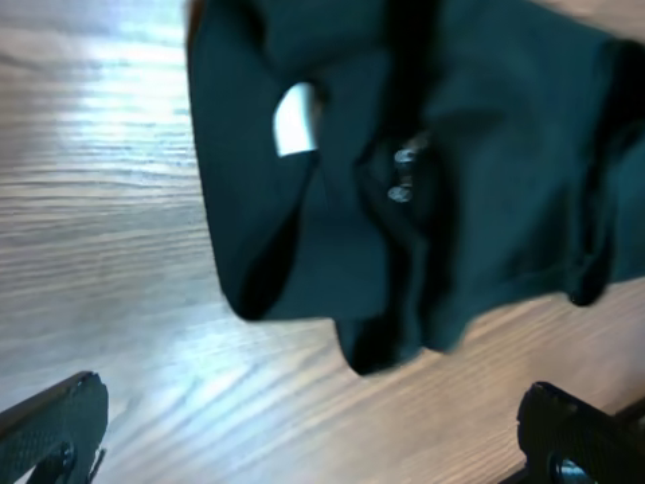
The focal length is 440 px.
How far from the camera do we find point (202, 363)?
0.222 m

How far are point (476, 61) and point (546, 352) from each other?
29.2 centimetres

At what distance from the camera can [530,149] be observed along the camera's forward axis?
9.40 inches

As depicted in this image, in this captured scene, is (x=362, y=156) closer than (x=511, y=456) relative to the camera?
Yes

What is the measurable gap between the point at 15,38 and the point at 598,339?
0.506 m

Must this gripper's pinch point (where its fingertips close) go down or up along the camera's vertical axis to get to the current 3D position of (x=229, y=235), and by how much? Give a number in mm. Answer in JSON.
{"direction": "up", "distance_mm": 37}

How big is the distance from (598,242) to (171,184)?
0.293 metres

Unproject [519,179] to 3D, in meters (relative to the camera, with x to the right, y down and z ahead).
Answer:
(0.111, -0.035, 0.247)

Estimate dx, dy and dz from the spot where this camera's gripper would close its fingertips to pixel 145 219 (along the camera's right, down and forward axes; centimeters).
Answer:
(-7.5, -4.4, 9.4)

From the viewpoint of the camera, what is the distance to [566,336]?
40.1cm

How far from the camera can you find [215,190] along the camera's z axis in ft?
0.651

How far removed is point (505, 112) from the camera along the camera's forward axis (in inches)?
8.71

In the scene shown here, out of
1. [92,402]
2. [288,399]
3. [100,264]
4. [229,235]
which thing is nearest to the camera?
[92,402]

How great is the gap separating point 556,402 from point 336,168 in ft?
0.520

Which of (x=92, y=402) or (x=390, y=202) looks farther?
(x=390, y=202)

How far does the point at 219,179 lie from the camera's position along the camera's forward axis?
0.198 metres

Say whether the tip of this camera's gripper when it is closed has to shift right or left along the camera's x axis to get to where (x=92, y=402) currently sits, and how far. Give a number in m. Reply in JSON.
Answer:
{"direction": "left", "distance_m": 0.046}

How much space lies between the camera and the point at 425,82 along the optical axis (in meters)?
0.201

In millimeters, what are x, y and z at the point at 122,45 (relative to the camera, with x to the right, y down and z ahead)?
(-77, -76, 167)

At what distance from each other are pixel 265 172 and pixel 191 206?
1.48 inches

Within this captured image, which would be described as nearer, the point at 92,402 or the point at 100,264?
the point at 92,402

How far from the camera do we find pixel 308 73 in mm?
201

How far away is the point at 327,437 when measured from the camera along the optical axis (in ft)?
0.922

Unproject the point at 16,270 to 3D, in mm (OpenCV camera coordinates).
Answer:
(-121, 11, 169)

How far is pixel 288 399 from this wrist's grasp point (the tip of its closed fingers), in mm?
173

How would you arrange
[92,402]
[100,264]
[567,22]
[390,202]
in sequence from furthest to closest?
[567,22], [390,202], [100,264], [92,402]

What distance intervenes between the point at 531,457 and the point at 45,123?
18.7 cm
